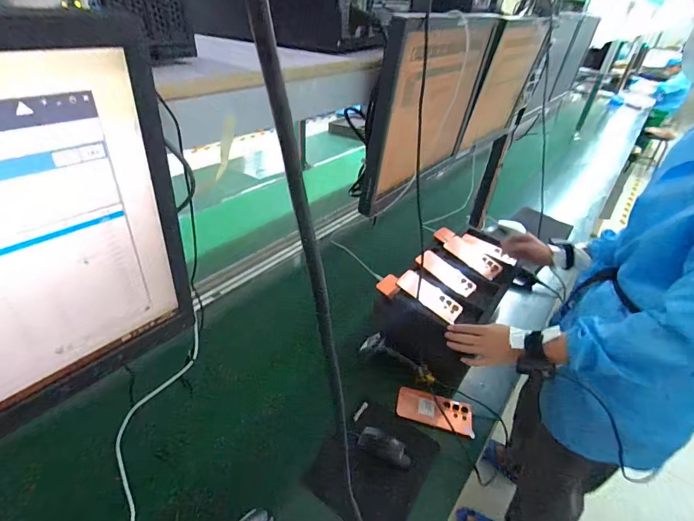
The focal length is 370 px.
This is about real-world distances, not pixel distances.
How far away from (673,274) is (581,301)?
240mm

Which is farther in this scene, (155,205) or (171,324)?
(171,324)

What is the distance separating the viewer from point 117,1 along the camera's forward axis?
0.351m

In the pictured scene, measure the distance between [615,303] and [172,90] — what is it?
86.0cm

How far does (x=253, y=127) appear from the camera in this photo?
0.447 metres

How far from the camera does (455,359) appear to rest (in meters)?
0.840

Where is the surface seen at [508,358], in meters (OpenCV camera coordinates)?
(0.343, 0.208, 0.780)

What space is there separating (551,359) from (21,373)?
833mm

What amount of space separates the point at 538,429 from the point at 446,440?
0.581 meters

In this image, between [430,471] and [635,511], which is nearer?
[430,471]

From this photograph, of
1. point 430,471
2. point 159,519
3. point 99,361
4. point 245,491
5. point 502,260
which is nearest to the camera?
point 99,361

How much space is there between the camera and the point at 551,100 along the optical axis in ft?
4.801

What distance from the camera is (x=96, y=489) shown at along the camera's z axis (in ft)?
1.511

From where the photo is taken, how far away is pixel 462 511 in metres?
1.280

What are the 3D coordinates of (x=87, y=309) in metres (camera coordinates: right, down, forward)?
(-0.237, 0.045, 0.333)

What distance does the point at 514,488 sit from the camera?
1.197 m

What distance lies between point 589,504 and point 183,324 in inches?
71.52

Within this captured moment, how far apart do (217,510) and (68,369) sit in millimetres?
371

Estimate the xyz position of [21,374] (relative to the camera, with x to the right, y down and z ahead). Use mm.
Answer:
(-281, 99, 313)

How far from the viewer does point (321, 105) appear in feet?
1.715

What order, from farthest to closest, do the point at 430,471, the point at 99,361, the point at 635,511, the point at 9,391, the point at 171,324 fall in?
the point at 635,511 → the point at 430,471 → the point at 171,324 → the point at 99,361 → the point at 9,391

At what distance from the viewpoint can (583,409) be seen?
787 millimetres

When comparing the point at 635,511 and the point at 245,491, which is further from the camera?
the point at 635,511
